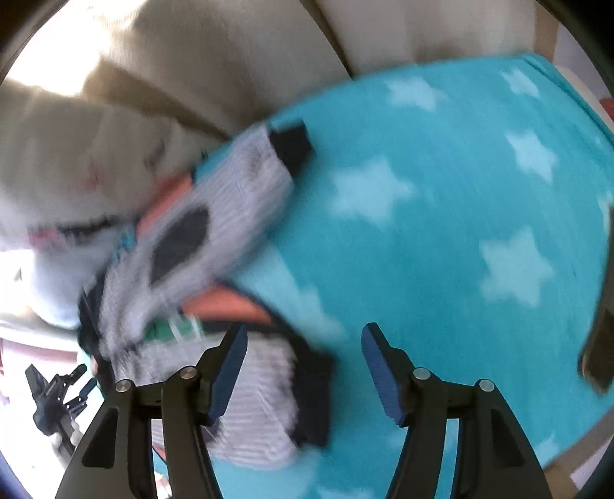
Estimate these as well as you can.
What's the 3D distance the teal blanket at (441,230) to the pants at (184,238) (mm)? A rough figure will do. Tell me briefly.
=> It's about 216mm.
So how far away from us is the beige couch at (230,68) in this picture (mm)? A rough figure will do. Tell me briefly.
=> Somewhere near 162mm.
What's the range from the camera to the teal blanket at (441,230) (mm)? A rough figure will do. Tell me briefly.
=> Estimated at 135mm.
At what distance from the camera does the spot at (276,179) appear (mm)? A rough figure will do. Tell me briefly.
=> About 175mm from the camera.
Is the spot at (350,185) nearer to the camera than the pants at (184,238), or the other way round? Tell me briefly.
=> I'd say the spot at (350,185).
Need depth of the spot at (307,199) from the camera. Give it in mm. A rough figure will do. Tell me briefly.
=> Close to 178mm.
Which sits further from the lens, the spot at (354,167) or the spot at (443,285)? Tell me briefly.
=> The spot at (354,167) is more distant.
